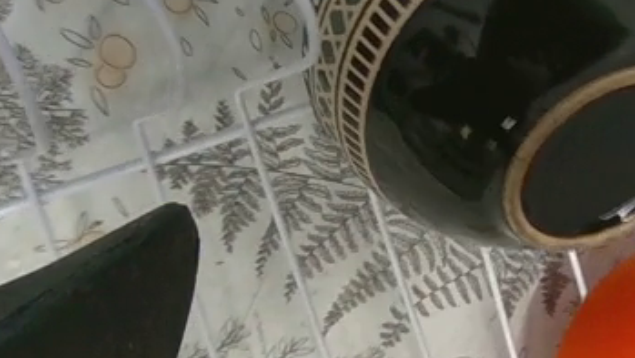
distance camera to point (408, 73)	17 centimeters.
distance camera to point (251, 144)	26 centimeters.
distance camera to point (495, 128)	16 centimeters.
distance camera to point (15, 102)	24 centimeters.
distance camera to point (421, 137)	17 centimeters.
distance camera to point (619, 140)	16 centimeters.
